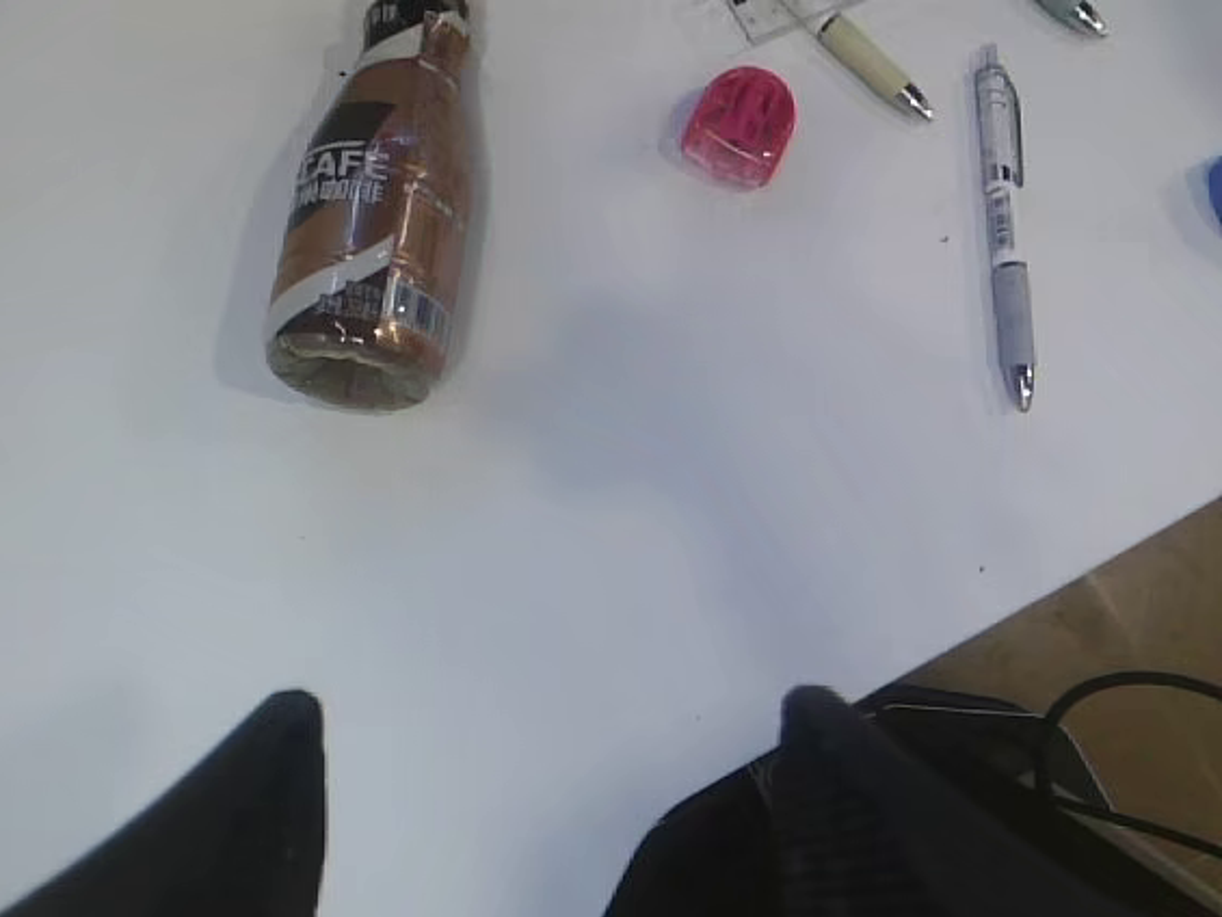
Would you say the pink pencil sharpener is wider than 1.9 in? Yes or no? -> no
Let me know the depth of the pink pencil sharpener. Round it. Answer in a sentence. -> The distance from the camera to the pink pencil sharpener comes out to 15 in.
